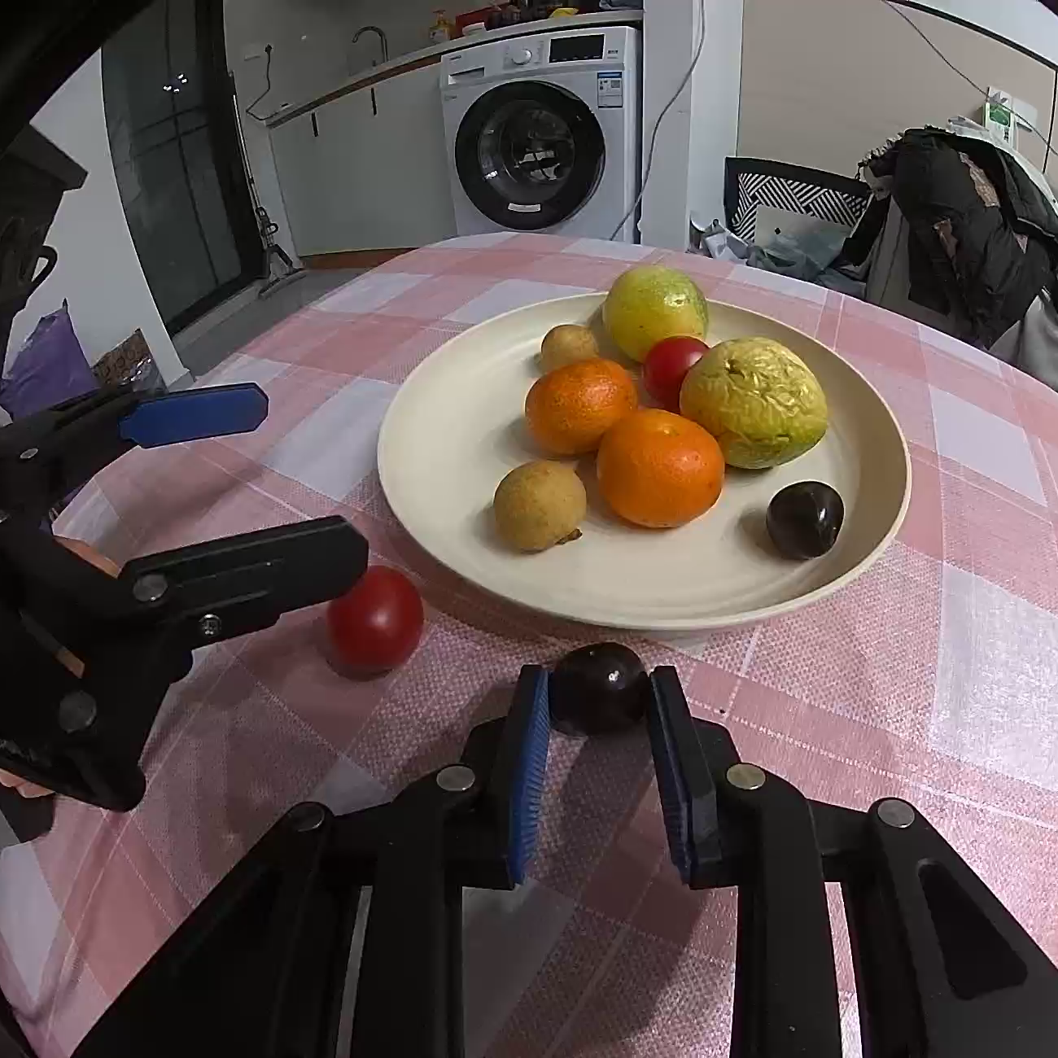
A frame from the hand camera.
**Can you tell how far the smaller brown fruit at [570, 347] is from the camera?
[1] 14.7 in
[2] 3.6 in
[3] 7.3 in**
[3]

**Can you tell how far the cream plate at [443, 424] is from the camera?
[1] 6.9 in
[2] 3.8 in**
[1]

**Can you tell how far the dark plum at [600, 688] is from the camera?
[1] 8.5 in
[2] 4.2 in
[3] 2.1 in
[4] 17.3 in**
[2]

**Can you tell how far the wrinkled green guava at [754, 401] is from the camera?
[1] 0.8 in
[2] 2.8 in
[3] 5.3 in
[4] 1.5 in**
[3]

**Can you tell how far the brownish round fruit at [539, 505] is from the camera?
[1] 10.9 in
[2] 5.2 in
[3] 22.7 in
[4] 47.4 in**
[2]

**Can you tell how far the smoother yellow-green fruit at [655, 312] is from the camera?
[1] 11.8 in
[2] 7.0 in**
[2]

